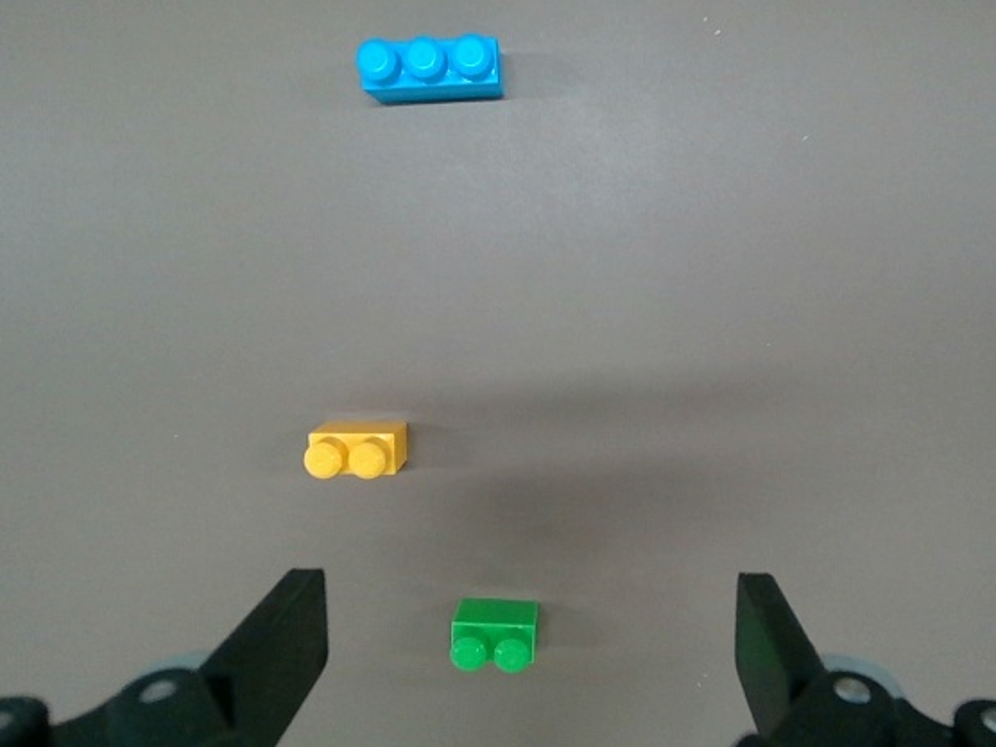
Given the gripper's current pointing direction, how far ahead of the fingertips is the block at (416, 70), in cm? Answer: 31.6 cm
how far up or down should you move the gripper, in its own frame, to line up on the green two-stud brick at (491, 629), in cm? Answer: Down 19.6 cm
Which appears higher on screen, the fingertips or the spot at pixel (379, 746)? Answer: The fingertips
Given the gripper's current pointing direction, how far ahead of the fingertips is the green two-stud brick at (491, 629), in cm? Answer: 33.7 cm
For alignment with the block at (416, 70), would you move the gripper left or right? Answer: Left
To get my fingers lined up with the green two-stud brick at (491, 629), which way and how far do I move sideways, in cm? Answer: Left 5.5 cm
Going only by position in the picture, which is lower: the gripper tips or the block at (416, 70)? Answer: The gripper tips
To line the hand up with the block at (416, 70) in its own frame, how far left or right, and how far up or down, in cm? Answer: Left 9.8 cm, up 20.5 cm
